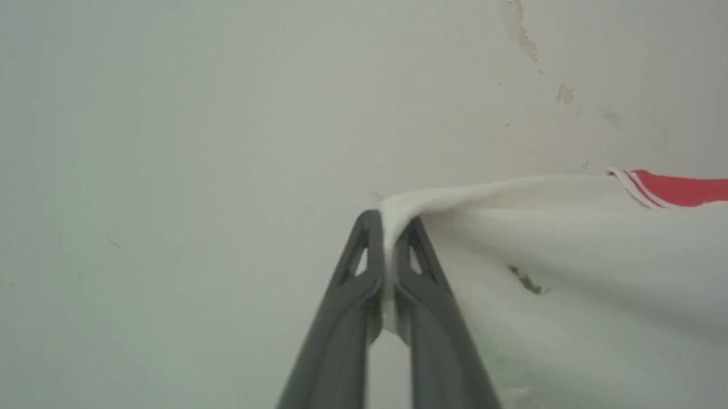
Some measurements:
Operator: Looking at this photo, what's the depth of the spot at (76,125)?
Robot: About 33.2 centimetres.
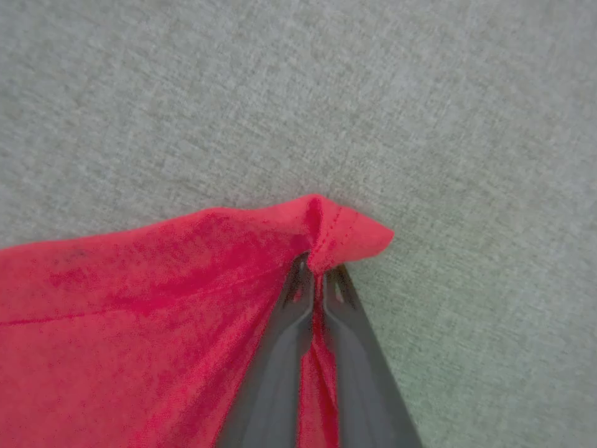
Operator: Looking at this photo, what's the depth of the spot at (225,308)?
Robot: About 8.7 centimetres.
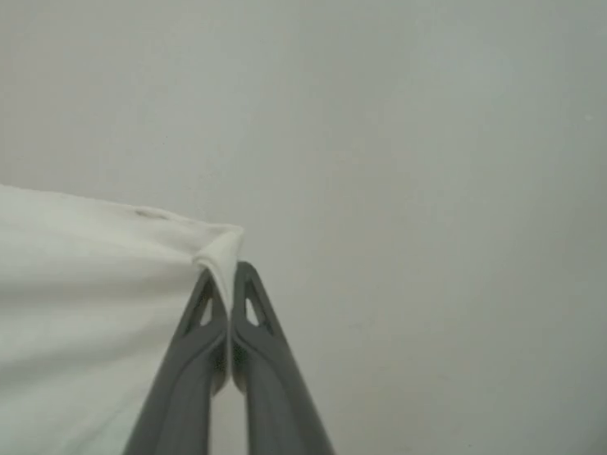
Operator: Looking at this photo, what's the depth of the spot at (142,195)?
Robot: About 32.2 centimetres.
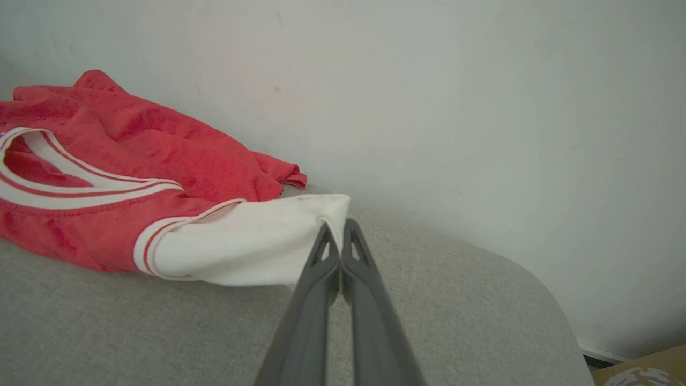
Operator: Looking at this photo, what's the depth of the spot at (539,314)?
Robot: About 28.6 centimetres.
